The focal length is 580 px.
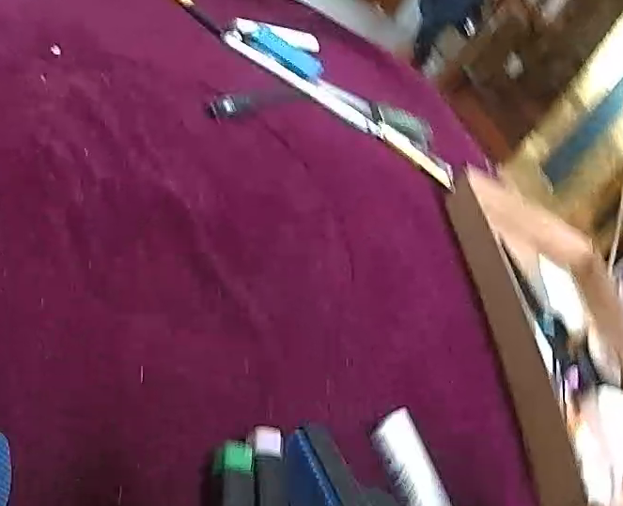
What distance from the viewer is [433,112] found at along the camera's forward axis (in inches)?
27.86

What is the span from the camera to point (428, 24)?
3173 mm

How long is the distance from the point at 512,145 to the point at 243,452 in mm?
3094

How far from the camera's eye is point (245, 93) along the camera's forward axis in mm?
428

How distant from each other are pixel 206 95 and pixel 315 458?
0.33m

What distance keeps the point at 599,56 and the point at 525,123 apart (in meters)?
1.12

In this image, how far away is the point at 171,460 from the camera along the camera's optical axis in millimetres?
191

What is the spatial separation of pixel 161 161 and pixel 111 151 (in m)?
0.03

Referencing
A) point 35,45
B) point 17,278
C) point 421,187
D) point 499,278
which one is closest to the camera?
point 17,278

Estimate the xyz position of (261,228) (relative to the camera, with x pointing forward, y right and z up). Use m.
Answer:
(0.320, -0.027, 0.013)

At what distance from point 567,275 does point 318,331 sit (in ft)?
1.31

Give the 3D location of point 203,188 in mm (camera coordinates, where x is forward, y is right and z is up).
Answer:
(312, -58, 36)

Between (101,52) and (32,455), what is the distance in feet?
0.94

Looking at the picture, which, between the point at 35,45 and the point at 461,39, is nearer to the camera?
the point at 35,45

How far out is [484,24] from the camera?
3.26 m

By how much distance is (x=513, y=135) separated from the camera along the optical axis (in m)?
3.07

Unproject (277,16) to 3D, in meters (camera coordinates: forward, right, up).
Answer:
(0.616, -0.026, 0.265)

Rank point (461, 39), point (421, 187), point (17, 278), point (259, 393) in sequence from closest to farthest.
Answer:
point (17, 278), point (259, 393), point (421, 187), point (461, 39)

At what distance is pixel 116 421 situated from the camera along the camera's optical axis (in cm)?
18.8

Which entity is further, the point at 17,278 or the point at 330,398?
the point at 330,398

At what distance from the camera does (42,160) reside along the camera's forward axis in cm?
25.2

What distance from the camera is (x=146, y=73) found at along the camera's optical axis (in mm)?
366

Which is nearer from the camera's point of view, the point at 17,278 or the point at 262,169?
the point at 17,278
